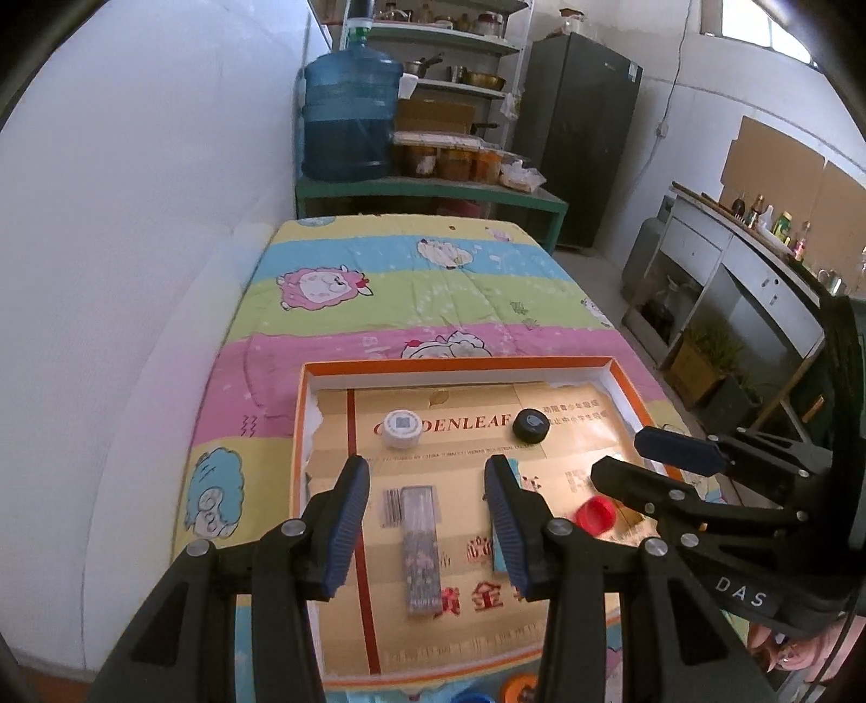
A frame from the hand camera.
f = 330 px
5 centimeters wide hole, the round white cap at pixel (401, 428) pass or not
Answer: Yes.
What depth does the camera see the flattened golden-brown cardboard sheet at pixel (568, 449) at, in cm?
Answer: 25.7 centimeters.
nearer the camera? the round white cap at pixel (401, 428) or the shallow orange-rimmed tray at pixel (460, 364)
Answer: The round white cap.
